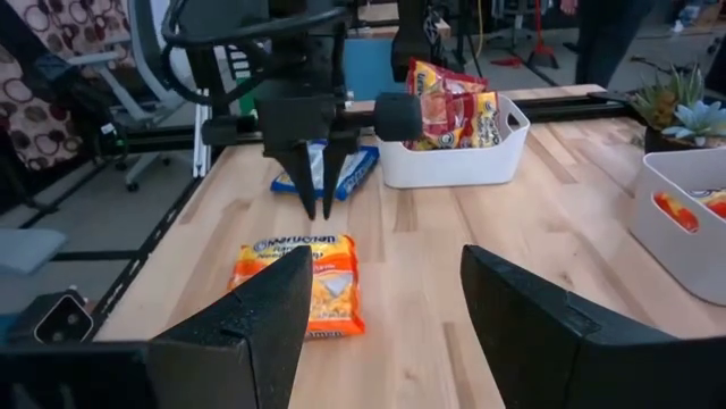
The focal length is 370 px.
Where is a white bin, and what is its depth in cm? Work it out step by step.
Location: (447, 166)
Endpoints: (385, 182), (528, 130)
Span in pixels = √((528 − 385)² + (182 − 130)²) = 152 px
Actual span ≈ 19.0 cm
Distance from the camera = focal length × actual span ÷ span in pixels = 370 × 19.0 ÷ 152 = 46.2 cm
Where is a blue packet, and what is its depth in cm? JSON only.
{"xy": [359, 164], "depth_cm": 53.9}
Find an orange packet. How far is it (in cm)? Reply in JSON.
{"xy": [334, 322], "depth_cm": 31.1}
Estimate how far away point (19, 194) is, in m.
2.087
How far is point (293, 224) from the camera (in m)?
0.458
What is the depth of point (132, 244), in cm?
181.9
